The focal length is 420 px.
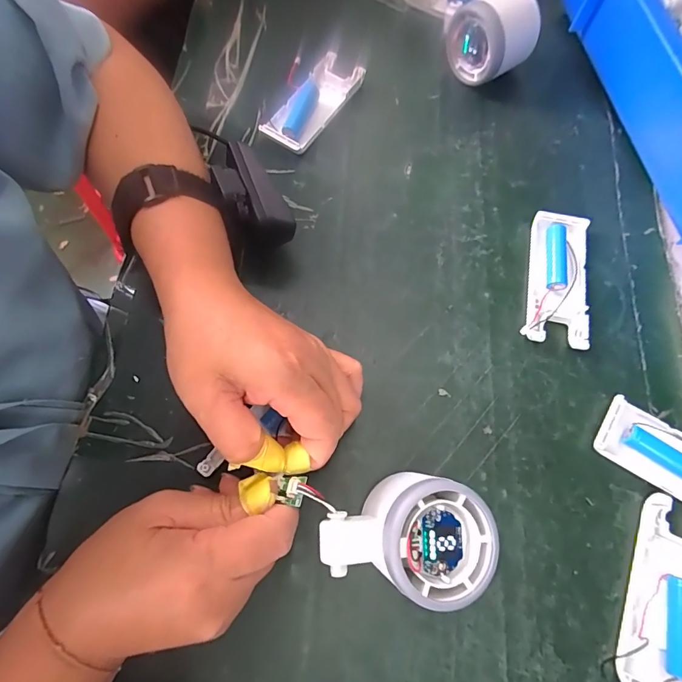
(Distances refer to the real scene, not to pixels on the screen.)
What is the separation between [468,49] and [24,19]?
316 mm

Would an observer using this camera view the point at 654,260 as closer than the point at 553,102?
Yes

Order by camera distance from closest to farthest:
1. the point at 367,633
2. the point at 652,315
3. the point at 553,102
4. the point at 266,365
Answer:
the point at 266,365 < the point at 367,633 < the point at 652,315 < the point at 553,102

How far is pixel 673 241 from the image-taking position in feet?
1.054

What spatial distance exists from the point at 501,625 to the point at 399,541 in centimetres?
10.1

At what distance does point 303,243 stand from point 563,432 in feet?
0.744

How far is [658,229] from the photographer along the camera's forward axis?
1.059ft

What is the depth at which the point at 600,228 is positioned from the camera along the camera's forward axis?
33.0 centimetres

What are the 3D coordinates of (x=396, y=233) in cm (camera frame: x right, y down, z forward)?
(4.3, -8.2, 32.2)

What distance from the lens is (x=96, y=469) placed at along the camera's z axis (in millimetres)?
260

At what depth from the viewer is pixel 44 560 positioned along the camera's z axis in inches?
9.53

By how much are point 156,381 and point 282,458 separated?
0.380 feet

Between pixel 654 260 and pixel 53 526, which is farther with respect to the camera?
pixel 654 260

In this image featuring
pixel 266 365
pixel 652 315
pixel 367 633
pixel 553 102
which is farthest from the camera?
pixel 553 102

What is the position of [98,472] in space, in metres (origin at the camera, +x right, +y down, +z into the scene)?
(-0.150, 0.082, 0.260)

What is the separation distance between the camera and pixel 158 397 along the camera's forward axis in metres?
0.277

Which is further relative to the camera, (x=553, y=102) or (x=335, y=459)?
(x=553, y=102)

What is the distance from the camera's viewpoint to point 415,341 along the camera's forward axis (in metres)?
0.295

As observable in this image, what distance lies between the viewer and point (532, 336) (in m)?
0.287

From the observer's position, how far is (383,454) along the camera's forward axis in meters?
0.271

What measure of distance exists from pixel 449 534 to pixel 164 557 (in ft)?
0.437

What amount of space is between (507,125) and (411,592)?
0.360 metres

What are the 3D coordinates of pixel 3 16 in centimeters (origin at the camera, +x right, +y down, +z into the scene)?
(-16.9, -16.3, 21.0)
